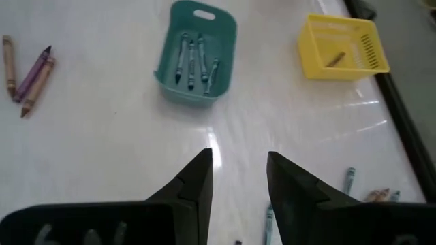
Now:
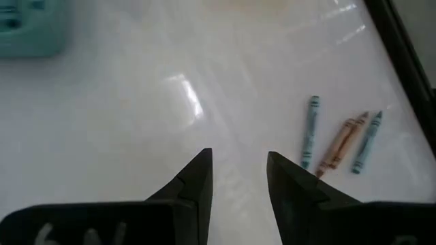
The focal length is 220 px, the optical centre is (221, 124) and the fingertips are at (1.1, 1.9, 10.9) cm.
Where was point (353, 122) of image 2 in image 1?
[378, 193]
